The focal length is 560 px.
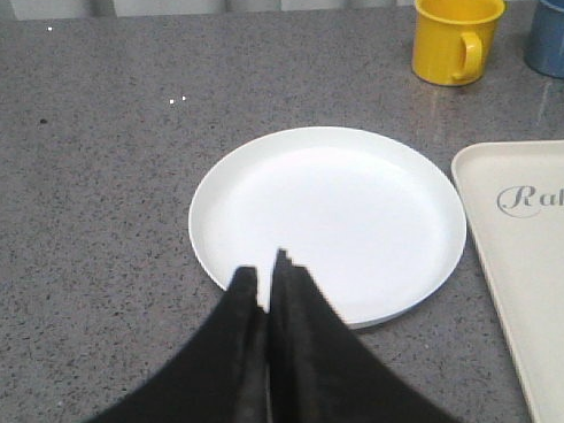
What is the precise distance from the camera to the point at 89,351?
0.337m

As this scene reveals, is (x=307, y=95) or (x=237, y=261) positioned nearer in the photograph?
(x=237, y=261)

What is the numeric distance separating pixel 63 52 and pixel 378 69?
13.24 inches

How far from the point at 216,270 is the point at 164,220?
7.5 cm

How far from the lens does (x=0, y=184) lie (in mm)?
448

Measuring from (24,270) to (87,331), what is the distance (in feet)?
0.245

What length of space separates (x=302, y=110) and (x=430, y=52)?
126 millimetres

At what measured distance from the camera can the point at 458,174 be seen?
1.398 feet

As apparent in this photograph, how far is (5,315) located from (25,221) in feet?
0.277

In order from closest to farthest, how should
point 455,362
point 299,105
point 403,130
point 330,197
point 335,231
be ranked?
point 455,362 → point 335,231 → point 330,197 → point 403,130 → point 299,105

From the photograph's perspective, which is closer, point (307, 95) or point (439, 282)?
point (439, 282)

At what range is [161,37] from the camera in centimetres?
61.6

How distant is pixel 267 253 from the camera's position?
0.384 m

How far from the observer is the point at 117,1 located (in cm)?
64.1

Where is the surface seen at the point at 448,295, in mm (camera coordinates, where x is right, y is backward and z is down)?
(103, -354, 52)

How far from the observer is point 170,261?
384mm

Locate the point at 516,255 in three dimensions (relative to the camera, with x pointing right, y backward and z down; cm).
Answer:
(15.1, -37.1, 2.8)

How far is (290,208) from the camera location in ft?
1.362

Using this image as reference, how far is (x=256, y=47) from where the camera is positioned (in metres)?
0.590

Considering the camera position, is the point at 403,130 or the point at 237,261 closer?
the point at 237,261

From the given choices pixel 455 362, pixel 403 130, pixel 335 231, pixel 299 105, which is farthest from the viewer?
pixel 299 105

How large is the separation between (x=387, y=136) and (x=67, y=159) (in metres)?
0.269

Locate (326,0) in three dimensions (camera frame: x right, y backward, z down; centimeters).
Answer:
(5.2, -64.2, -24.4)
